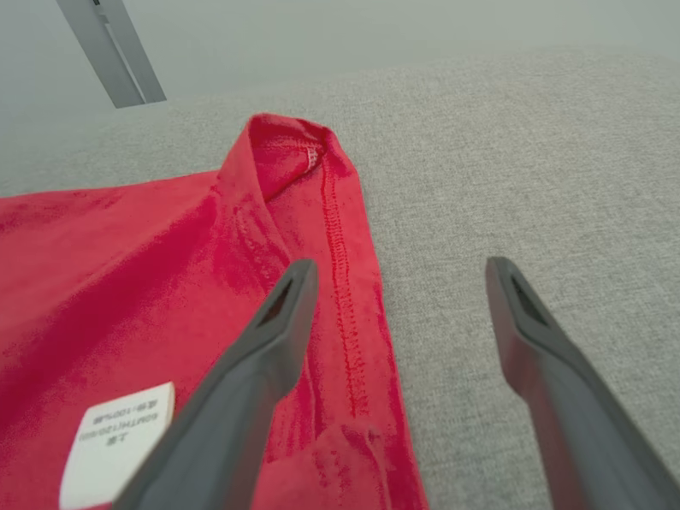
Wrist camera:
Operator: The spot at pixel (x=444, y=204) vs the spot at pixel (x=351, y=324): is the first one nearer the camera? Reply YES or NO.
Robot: NO
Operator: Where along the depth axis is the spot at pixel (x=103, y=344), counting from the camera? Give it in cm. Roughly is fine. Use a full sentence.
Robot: The scene depth at the spot at pixel (x=103, y=344) is 16 centimeters.
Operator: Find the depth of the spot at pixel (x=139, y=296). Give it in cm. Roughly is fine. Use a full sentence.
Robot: In camera coordinates, the spot at pixel (x=139, y=296) has a depth of 16 centimeters.
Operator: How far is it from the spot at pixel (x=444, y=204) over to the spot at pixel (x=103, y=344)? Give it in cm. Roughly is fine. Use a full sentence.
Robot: The spot at pixel (x=103, y=344) lies at a distance from the spot at pixel (x=444, y=204) of about 14 centimeters.
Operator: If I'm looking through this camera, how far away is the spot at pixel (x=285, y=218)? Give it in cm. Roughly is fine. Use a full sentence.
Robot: Relative to the camera, the spot at pixel (x=285, y=218) sits at a depth of 19 centimeters.
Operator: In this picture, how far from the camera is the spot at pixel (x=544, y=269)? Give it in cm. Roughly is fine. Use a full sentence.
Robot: The range from the camera to the spot at pixel (x=544, y=269) is 16 centimeters.
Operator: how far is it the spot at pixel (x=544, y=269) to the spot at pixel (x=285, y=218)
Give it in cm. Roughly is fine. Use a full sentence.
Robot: The segment joining the spot at pixel (x=544, y=269) and the spot at pixel (x=285, y=218) has a length of 11 centimeters.
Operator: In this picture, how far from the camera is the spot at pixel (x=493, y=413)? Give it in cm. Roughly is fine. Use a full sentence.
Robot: The z-distance from the camera to the spot at pixel (x=493, y=413) is 12 centimeters.
